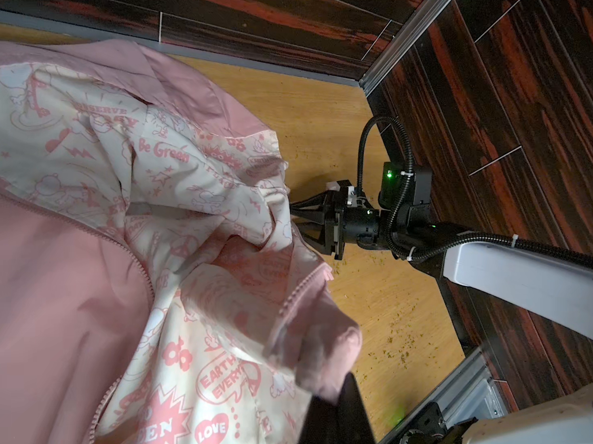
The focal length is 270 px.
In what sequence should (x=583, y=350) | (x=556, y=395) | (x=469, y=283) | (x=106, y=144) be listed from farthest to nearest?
(x=556, y=395) > (x=583, y=350) > (x=106, y=144) > (x=469, y=283)

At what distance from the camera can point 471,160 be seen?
56.1 cm

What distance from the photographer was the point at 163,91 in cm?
36.6

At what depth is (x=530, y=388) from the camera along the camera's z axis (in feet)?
1.698

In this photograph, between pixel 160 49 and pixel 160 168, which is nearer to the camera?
pixel 160 168

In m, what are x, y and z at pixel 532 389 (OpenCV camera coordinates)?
(0.515, 0.343, 0.513)

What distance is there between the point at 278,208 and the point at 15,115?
269mm

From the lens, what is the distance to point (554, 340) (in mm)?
468

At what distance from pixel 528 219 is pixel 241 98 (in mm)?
601

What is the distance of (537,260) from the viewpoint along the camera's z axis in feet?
0.784

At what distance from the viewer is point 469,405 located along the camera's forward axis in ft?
1.733

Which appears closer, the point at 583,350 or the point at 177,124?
the point at 177,124

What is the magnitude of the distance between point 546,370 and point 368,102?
28.19 inches

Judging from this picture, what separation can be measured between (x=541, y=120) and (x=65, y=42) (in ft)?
2.537

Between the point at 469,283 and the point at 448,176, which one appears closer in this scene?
the point at 469,283

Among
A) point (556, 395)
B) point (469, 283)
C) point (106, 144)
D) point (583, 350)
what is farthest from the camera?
point (556, 395)

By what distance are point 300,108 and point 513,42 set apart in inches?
16.75

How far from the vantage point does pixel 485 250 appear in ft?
0.907

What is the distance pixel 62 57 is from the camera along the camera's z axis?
0.320 meters

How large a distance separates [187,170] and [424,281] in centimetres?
54.4

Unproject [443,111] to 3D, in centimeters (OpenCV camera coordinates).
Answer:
(34.5, -24.0, 60.3)

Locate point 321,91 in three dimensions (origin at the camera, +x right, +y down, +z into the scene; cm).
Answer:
(6.5, -29.3, 66.6)

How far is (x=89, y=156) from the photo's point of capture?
0.331 m
